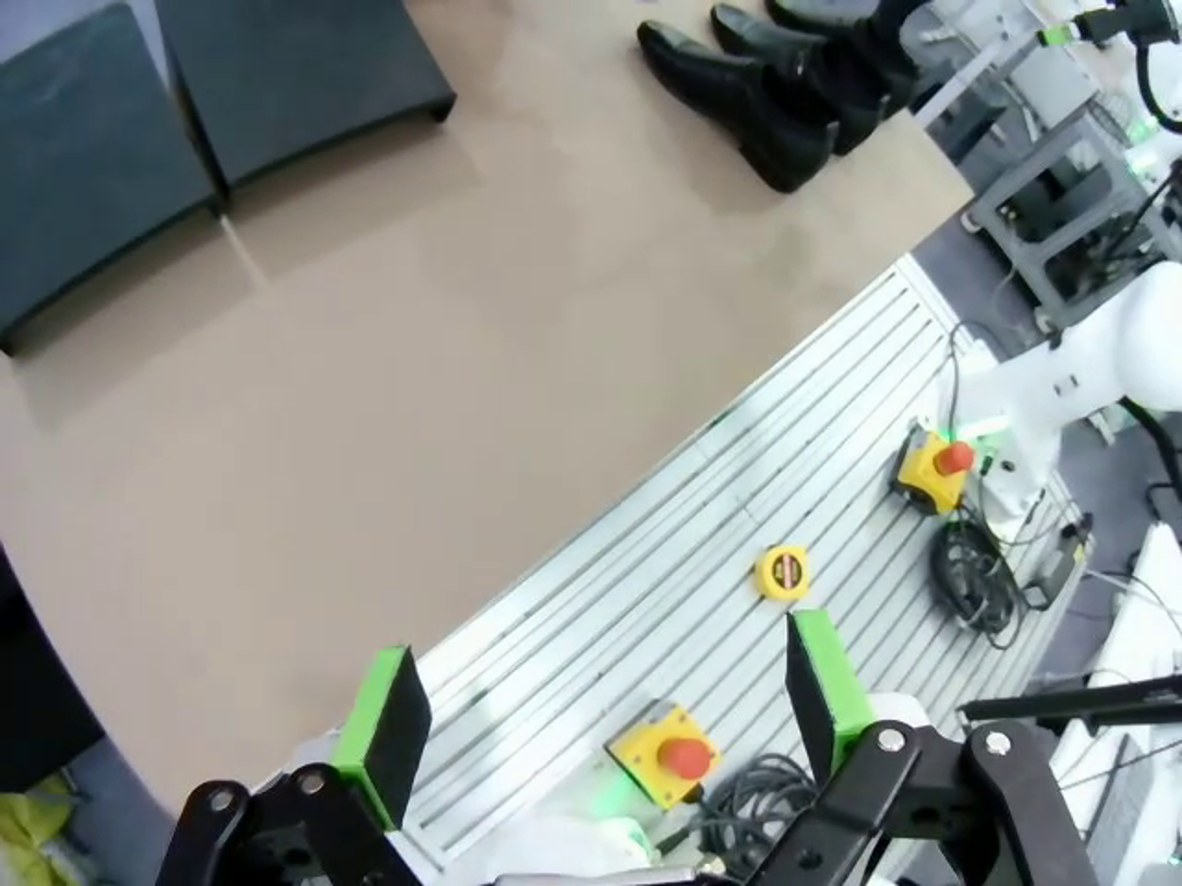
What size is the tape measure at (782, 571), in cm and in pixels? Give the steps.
Physical span ~ 5.8 cm
Edges: (782, 547), (782, 600)
Span in pixels = 600 - 547 = 53 px
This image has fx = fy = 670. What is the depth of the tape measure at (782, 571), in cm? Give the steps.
Distance = focal length * physical span / span in pixels = 670 * 5.8 / 53 = 73.3 cm
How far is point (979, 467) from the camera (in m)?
0.825
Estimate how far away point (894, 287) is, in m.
0.912
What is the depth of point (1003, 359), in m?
2.171
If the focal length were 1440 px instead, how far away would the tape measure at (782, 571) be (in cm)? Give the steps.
Distance = focal length * physical span / span in pixels = 1440 * 5.8 / 53 = 157.6 cm
